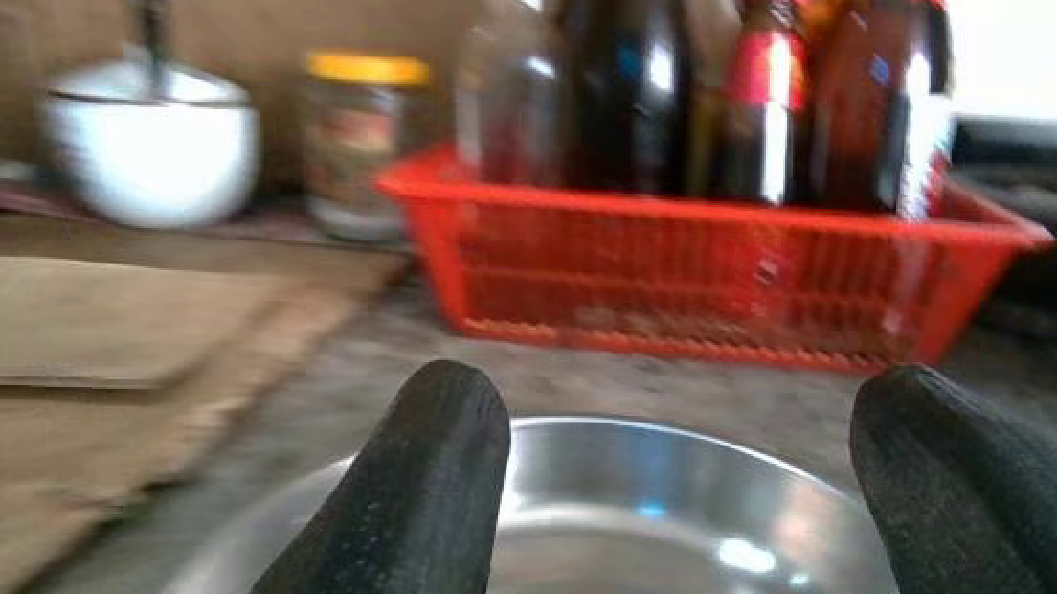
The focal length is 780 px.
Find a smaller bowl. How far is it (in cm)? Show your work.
Position in the image: (156, 163)
Opposite edges: (141, 227), (153, 97)
Apparent span = √((153 − 141)² + (227 − 97)²) = 131 px
Real span ≈ 8.9 cm
Depth = focal length × real span ÷ apparent span = 780 × 8.9 ÷ 131 = 53.0 cm
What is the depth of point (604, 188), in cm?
41.0
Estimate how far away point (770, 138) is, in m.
0.381
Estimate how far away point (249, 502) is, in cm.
26.1
